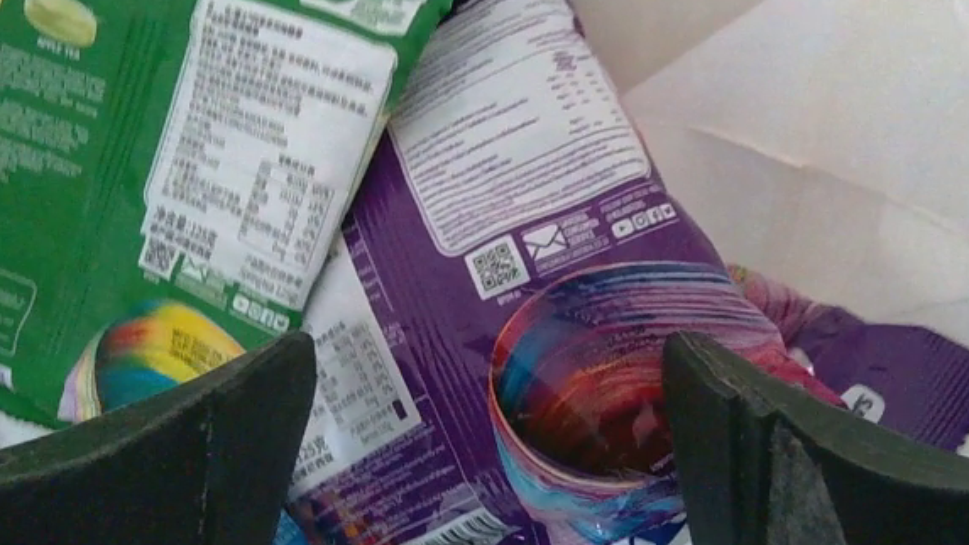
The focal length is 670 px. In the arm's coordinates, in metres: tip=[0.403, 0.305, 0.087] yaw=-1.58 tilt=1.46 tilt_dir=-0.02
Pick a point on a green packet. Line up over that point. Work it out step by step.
Green packet: at (210, 26)
Spot straight below the gripper: (489, 340)
Offset right in the image: about -0.071 m
Offset up in the image: about 0.070 m
Image right, in the arm's axes = (cos(yaw), sin(yaw)) = (cos(-1.58), sin(-1.58)) = (-0.009, -1.000)
Image up, in the arm's axes = (-sin(yaw), cos(yaw)) = (1.000, -0.009)
Move = offset right * image right + offset up * image up = -0.071 * (-0.009, -1.000) + 0.070 * (1.000, -0.009) = (0.071, 0.070) m
Target = tip + move = (0.403, 0.305) + (0.071, 0.070) = (0.474, 0.375) m
Distance to move = sqrt(0.071^2 + 0.070^2) = 0.100 m
Lined up before moving (within 0.02 m)? 0.100 >= 0.02, so no
